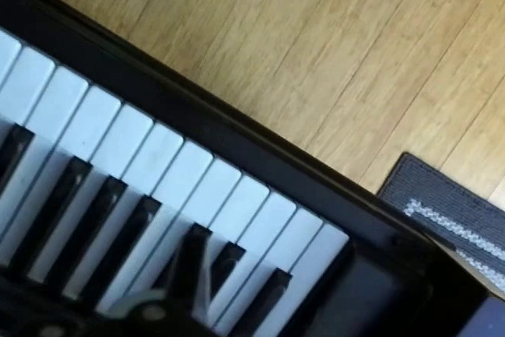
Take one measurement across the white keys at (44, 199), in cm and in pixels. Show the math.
True size ~ 14.3 cm
Edge pixels: (6, 265), (108, 92)
Size in pixels = sqrt((108 - 6)**2 + (265 - 92)**2) = 201 px
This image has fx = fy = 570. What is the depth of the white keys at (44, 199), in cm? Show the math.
Distance = focal length * true size / size in pixels = 570 * 14.3 / 201 = 40.6 cm
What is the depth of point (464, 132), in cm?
122.5
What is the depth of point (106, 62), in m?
0.387
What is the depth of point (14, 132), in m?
0.370
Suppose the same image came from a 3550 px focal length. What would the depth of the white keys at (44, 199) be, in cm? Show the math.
Distance = focal length * true size / size in pixels = 3550 * 14.3 / 201 = 252.6 cm
